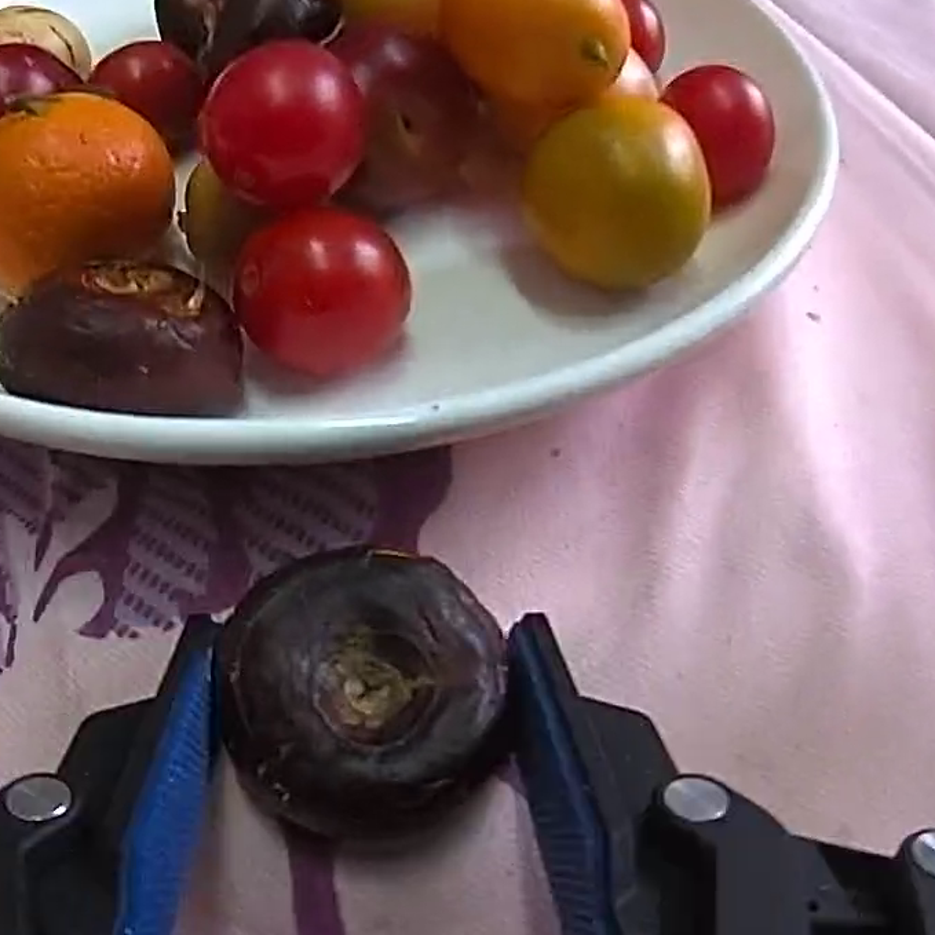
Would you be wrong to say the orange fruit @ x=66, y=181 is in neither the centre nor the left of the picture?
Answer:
yes
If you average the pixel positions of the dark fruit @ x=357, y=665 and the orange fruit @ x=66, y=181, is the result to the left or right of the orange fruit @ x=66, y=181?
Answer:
right
